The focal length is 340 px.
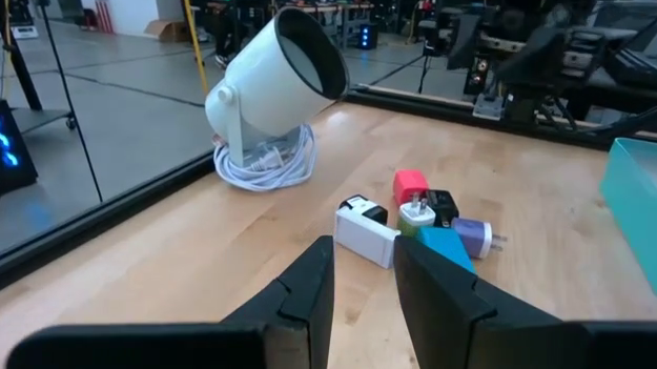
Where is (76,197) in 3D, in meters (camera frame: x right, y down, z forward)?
(-1.407, 0.071, 1.891)

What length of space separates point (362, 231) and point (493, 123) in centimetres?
46.5

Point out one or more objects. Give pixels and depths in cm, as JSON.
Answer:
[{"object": "white block", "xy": [367, 231], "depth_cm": 30.3}]

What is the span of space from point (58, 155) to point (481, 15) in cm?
280.0

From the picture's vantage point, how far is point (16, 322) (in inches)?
9.49

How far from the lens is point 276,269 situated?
0.299 m

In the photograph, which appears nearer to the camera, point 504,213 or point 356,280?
point 356,280

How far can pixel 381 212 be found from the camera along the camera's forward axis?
0.330 meters

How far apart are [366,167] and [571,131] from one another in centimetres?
40.5

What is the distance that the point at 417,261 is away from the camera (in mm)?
83

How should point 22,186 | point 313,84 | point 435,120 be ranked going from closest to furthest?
point 313,84
point 435,120
point 22,186

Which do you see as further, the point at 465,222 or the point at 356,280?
the point at 465,222

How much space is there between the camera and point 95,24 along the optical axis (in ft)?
19.471

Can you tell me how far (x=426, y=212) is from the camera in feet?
1.061

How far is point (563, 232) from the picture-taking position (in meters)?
0.365

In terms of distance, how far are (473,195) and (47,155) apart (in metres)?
2.836

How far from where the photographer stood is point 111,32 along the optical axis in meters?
6.050

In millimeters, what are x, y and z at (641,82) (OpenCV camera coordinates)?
(670, -218, 719)
